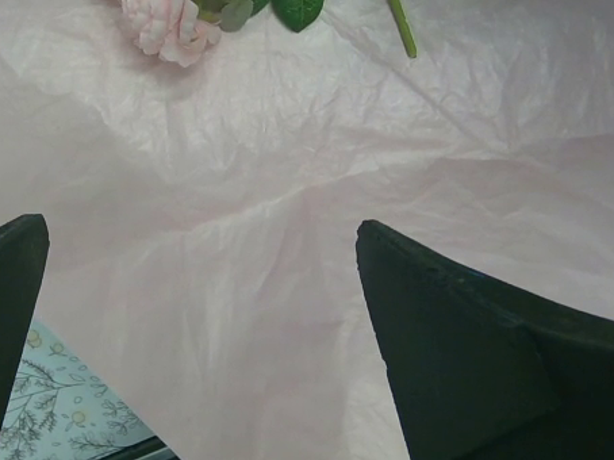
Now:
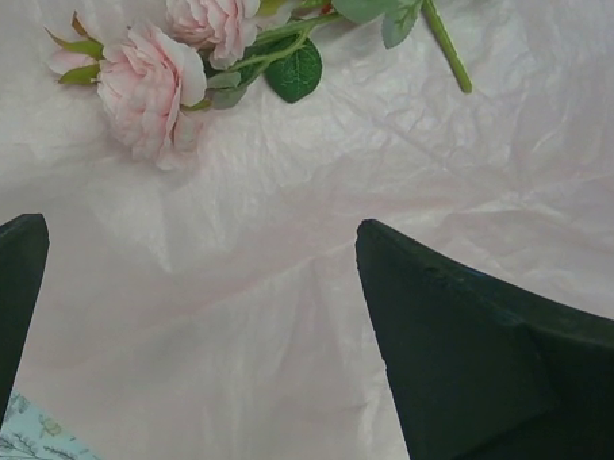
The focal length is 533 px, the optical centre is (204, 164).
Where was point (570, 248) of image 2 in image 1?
[553, 195]
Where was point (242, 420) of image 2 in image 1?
[220, 332]
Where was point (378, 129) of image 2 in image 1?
[375, 65]
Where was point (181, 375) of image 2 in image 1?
[165, 285]
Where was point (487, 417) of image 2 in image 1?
on the gripper
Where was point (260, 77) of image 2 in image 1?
[266, 0]
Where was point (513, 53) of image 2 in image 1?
[506, 5]
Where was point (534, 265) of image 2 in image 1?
[518, 208]
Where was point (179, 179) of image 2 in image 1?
[184, 92]
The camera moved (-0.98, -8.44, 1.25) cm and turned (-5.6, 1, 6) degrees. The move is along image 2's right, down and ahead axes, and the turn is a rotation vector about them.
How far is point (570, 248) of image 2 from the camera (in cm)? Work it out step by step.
In image 1: (553, 195)
Lens distortion: small
Without the rotation = (553, 195) rotated by (5.6, -1, -6) degrees = (539, 107)
Shift in y = 107 - 248 = -141 px
Pixels from centre = 107 - 164 = -57 px
Depth = (focal length * move down - pixels from centre * move ahead) / shift = (533 * (-8.44) - (-57) * 1.25) / (-141) = (-4498.52 - (-71.25)) / (-141) = -4427.27 / (-141) = 31.4 cm
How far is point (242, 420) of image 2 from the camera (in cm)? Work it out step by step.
In image 1: (220, 332)
Lens distortion: small
Without the rotation = (220, 332) rotated by (5.6, -1, -6) degrees = (225, 274)
Shift in y = 274 - 420 = -146 px
Pixels from centre = 274 - 164 = 110 px
Depth = (focal length * move down - pixels from centre * move ahead) / shift = (533 * (-8.44) - 110 * 1.25) / (-146) = (-4498.52 - 137.5) / (-146) = -4636.02 / (-146) = 31.8 cm
